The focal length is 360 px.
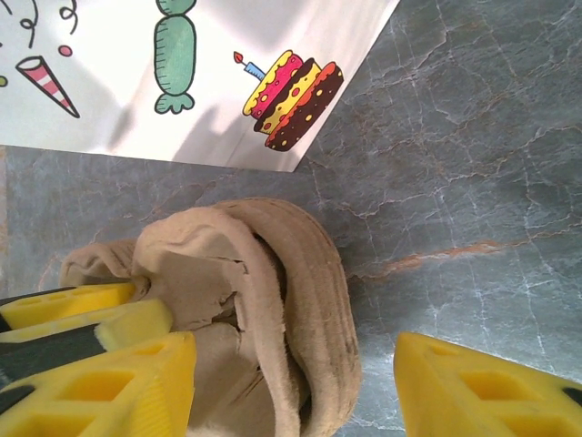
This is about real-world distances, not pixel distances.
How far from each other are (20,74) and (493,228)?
0.556 ft

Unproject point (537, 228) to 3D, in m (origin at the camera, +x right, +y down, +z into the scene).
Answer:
(0.098, 0.005, 0.141)

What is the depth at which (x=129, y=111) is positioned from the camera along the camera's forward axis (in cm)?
11.2

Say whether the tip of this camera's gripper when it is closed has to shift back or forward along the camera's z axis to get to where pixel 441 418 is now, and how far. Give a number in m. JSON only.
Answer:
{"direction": "back", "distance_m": 0.028}

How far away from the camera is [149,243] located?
0.17 m

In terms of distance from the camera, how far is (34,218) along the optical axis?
1.374ft

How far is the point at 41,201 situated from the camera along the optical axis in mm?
406

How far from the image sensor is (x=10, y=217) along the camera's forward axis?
0.46 m

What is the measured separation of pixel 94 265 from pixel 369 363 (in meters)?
0.17

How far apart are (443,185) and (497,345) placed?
0.07 m

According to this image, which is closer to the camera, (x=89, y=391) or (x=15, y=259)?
(x=89, y=391)

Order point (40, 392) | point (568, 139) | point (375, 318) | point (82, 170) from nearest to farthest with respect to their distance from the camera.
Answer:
point (40, 392), point (568, 139), point (375, 318), point (82, 170)

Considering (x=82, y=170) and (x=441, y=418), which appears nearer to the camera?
(x=441, y=418)

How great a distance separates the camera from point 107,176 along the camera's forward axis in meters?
0.32

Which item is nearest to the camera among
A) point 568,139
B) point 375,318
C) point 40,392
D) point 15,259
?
point 40,392

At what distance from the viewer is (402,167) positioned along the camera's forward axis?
17.1cm

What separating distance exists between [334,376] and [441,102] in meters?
0.12

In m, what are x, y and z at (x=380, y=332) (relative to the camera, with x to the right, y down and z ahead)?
(0.044, 0.060, 0.181)

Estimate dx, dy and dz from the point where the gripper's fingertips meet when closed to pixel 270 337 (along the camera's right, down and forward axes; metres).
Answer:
(-0.008, 0.005, 0.024)

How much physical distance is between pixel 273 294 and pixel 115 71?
82 millimetres

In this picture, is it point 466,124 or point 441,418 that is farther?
point 466,124

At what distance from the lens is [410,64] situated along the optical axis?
166 mm

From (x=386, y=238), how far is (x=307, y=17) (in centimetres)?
10.5

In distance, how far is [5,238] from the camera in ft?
1.65

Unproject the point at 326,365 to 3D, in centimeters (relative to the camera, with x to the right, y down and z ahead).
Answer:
(1.2, 5.4, 12.7)

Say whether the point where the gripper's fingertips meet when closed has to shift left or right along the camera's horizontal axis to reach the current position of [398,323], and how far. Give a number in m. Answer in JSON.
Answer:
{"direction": "right", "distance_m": 0.051}

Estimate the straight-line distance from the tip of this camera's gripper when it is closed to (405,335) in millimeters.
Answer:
28
